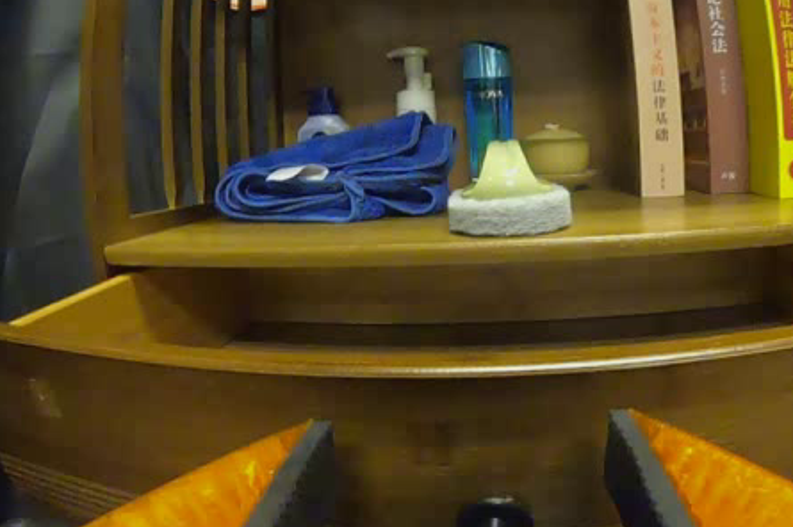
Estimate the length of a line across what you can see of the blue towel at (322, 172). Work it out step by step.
Physical span ≈ 19.7 cm
Edges: (219, 182), (452, 160)
Span in the image = √((452 − 219)² + (182 − 160)²) = 234 px
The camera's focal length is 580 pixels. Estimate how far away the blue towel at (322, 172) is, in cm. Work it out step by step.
Distance from the camera = focal length × physical span / span in the image = 580 × 19.7 / 234 = 48.8 cm
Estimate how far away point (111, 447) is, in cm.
19.0
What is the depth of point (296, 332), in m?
0.540
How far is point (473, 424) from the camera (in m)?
0.174
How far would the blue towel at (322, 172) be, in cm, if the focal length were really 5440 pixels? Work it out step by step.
Distance from the camera = focal length × physical span / span in the image = 5440 × 19.7 / 234 = 458.0 cm
